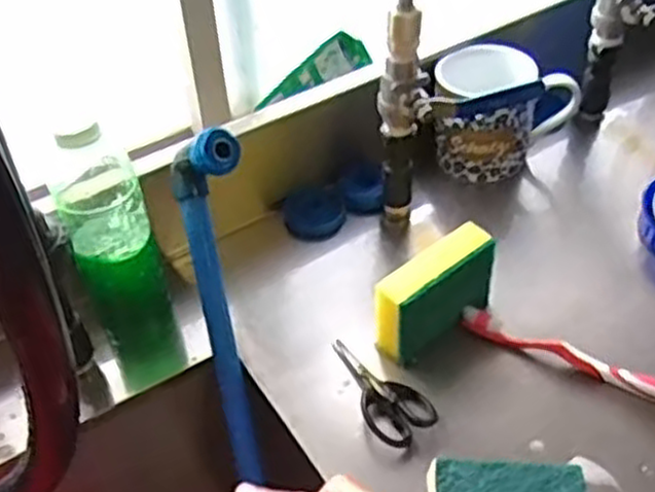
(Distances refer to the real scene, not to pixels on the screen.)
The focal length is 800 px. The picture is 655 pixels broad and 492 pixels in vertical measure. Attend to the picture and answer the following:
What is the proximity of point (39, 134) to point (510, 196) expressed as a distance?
1.473 ft

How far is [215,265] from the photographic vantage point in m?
0.63

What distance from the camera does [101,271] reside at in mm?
577

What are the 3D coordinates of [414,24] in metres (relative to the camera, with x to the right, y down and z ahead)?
(0.065, -0.164, 0.595)

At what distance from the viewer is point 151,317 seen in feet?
2.08

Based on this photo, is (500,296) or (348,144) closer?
(500,296)

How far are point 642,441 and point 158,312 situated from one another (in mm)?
371

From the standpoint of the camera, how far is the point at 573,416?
58.6 centimetres

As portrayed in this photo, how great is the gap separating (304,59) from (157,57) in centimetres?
14.0

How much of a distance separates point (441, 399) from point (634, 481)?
143mm

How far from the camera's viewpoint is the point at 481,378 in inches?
24.43

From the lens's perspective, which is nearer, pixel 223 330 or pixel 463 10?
pixel 223 330

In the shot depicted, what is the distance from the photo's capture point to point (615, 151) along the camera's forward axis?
82.3cm

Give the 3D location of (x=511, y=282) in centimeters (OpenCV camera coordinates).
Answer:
(15.4, 3.1, 67.4)

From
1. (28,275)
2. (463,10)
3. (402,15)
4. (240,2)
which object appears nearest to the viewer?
(28,275)

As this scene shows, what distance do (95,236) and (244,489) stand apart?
238 millimetres

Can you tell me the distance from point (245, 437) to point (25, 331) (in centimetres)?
33.7

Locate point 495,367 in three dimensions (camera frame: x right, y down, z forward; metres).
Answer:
(0.130, 0.095, 0.626)

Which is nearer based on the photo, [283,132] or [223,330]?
[223,330]

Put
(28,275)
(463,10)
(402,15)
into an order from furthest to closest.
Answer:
(463,10) → (402,15) → (28,275)

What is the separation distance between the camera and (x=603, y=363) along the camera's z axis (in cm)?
59.8

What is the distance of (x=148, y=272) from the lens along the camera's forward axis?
1.976 ft

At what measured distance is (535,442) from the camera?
0.56 m
